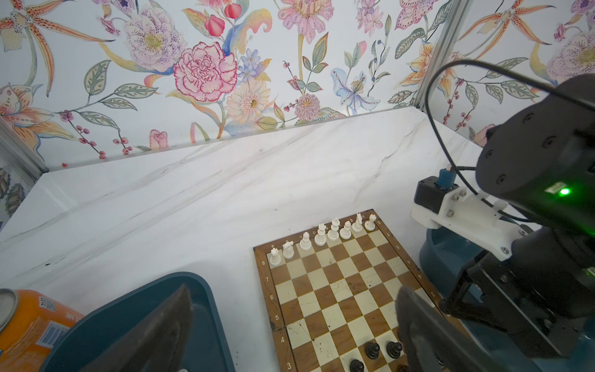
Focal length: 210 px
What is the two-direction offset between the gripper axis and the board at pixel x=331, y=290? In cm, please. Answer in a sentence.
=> The in-plane displacement from the gripper axis to the board at pixel x=331, y=290 amounts to 5.6 centimetres right and 18.2 centimetres down.
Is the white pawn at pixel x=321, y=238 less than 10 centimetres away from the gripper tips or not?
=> no
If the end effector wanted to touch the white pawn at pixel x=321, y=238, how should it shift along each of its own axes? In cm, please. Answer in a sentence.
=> Measured from the fingertips in the end effector's frame, the white pawn at pixel x=321, y=238 lies 4.8 centimetres right, 15.2 centimetres down and 21.4 centimetres forward.
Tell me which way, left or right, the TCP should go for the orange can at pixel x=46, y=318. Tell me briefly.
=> Easy: left.
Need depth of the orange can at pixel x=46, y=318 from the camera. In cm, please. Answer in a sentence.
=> The camera is 21.2 centimetres from the orange can at pixel x=46, y=318.
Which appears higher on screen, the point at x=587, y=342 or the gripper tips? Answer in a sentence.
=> The gripper tips are higher in the picture.
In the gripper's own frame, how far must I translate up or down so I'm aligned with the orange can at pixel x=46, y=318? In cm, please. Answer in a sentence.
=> The up/down offset of the orange can at pixel x=46, y=318 from the tool axis, in gripper coordinates, is 12.5 centimetres down.
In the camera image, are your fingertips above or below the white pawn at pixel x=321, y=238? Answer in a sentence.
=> The fingertips appear below the white pawn at pixel x=321, y=238 in the camera image.
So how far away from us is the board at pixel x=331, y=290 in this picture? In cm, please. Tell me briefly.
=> Depth: 30.5 centimetres.
